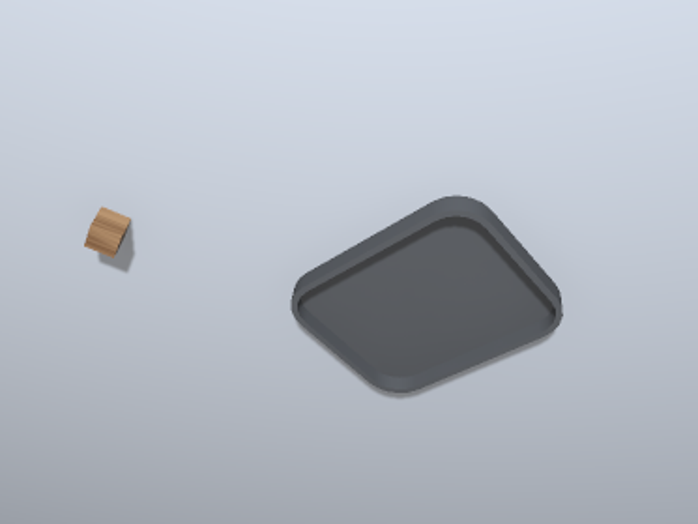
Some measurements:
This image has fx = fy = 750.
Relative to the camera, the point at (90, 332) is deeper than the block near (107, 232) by 9.8 cm.
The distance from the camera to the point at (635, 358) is 51.4 cm.
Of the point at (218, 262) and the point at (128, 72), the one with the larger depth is the point at (218, 262).
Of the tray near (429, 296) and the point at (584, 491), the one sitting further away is the point at (584, 491).
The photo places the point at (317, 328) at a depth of 51.6 cm.
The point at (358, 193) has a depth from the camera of 44.7 cm.
